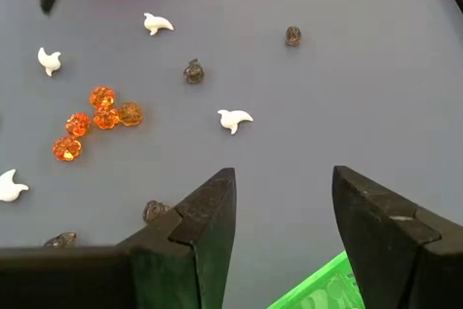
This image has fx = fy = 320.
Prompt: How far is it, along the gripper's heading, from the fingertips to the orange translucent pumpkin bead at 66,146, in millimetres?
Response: 169 mm

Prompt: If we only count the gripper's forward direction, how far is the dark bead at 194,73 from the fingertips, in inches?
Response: 9.2 in

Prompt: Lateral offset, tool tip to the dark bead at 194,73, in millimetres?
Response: Left: 71 mm

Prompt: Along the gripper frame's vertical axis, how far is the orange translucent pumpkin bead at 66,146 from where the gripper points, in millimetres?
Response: Down: 56 mm

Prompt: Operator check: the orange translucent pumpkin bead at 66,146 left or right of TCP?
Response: Left

